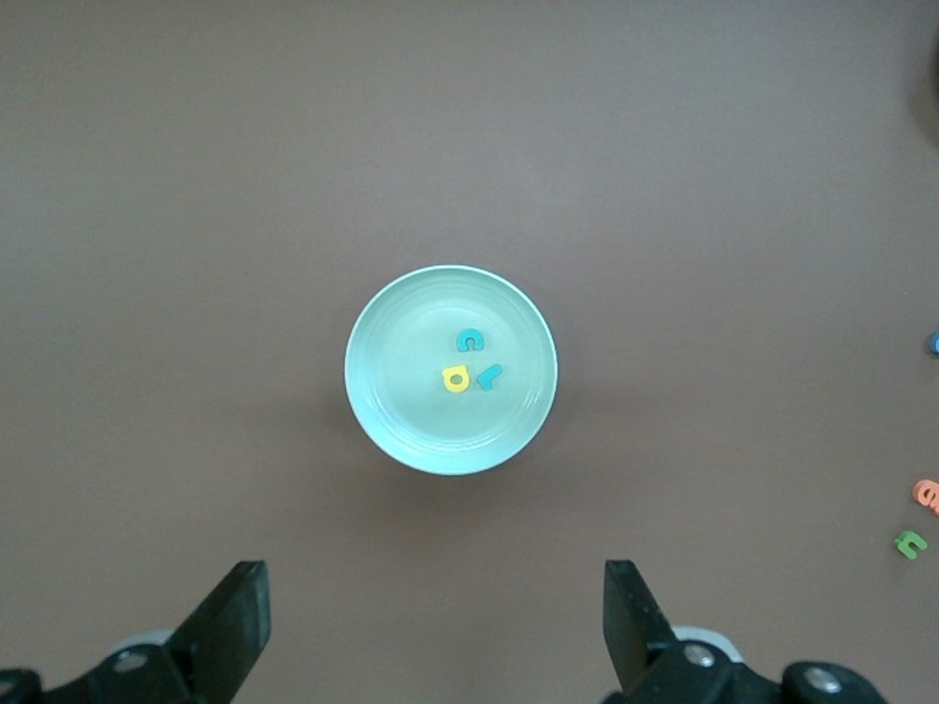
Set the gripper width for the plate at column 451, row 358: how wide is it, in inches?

7.8 inches

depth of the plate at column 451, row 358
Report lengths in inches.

21.6 inches

